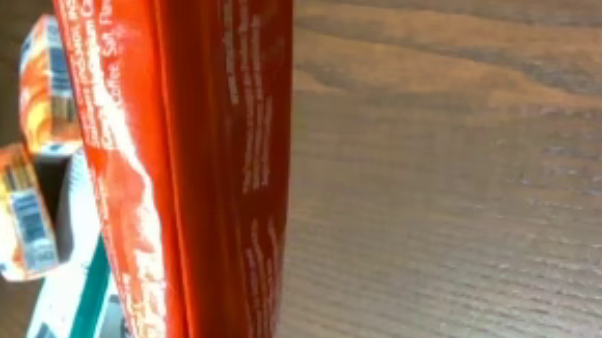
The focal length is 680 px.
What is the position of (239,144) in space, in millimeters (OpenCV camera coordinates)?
(-6, -3, 68)

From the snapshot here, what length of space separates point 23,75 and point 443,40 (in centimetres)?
23.4

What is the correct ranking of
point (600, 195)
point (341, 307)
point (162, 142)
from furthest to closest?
point (341, 307)
point (600, 195)
point (162, 142)

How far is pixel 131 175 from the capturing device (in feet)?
0.215

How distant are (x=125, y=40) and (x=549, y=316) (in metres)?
0.194

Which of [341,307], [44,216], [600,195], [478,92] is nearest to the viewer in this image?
[600,195]

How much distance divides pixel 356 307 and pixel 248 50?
209 mm

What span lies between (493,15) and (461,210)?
67 mm

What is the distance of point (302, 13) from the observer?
0.291 meters

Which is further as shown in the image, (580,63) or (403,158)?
(403,158)

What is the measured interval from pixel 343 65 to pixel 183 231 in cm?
21.7

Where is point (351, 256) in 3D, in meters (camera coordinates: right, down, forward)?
(0.019, 0.034, 0.267)

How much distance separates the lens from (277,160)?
0.074m

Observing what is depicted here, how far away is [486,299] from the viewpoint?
23.5 centimetres

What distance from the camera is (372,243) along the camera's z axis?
0.263 meters

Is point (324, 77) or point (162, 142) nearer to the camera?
point (162, 142)

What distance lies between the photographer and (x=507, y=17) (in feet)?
0.779

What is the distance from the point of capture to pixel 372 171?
0.265m

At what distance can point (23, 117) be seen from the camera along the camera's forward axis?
14.07 inches

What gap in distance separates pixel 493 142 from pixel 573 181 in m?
0.028

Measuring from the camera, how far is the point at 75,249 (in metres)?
0.362

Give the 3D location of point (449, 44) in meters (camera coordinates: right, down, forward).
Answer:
(0.051, -0.044, 0.249)
